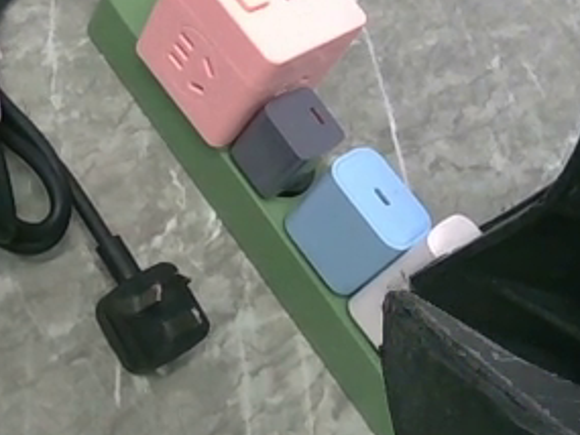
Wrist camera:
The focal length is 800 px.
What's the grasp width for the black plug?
Roughly 36 mm
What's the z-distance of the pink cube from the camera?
Roughly 294 mm
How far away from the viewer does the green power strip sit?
Roughly 339 mm
